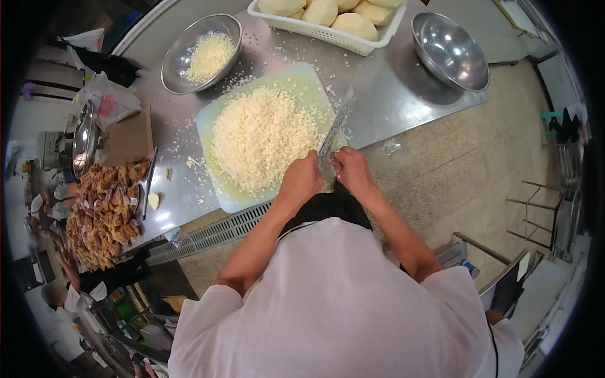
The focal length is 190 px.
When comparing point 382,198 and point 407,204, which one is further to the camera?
point 407,204

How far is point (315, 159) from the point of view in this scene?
1.258 ft

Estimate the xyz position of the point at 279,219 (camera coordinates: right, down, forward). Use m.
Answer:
(-0.043, 0.057, 0.354)

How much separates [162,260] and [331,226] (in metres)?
2.37

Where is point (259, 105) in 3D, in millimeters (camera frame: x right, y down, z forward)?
(-108, -207, 445)

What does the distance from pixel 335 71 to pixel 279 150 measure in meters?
0.30

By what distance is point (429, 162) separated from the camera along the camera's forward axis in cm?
133.4

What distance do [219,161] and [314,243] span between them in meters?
0.36

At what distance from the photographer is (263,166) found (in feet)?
1.59

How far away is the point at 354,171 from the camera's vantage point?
39.7cm

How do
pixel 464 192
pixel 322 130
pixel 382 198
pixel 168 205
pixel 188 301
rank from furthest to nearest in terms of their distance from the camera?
pixel 464 192
pixel 168 205
pixel 322 130
pixel 382 198
pixel 188 301

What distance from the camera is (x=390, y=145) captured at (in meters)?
1.37

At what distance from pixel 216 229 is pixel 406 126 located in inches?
65.02

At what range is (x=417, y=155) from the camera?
52.91 inches

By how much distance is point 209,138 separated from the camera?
51.6 centimetres

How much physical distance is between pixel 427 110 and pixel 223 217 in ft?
5.24

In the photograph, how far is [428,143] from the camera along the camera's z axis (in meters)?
1.34

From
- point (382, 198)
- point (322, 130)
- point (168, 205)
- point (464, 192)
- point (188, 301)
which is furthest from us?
point (464, 192)

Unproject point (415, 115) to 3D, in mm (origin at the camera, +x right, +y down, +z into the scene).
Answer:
(338, -220, 477)

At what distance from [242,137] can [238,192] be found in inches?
6.02

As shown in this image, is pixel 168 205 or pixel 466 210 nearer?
pixel 168 205

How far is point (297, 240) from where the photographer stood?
1.211ft

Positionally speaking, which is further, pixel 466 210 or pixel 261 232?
pixel 466 210
